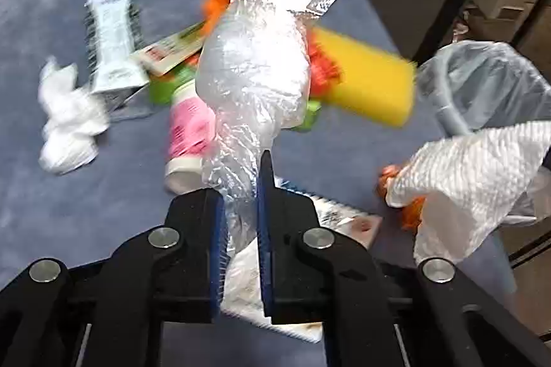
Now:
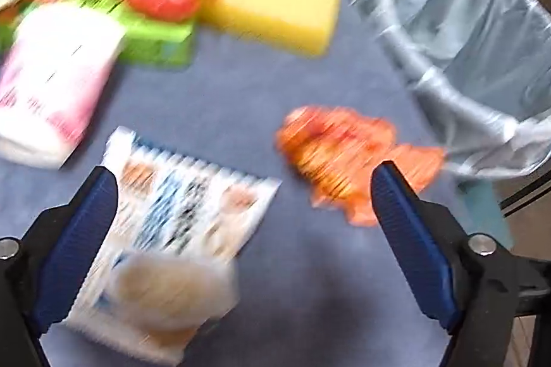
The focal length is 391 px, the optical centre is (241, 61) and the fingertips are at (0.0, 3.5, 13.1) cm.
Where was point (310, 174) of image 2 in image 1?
[399, 210]
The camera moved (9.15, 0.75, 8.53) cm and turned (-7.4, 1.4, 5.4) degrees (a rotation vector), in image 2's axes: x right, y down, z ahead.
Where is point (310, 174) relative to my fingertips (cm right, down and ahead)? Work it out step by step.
Same point in image 1: (399, 210)
Lens distortion: too large to triangulate
Depth by eye ≈ 20.1 cm
Right of the camera ≈ 3.7 cm
Down from the camera ≈ 6.1 cm
From the fingertips = (right, down, depth) − fingertips = (3.7, 6.1, 20.1) − (0.0, 3.5, 13.1) = (3.7, 2.6, 7.0) cm
Between the fingers? no
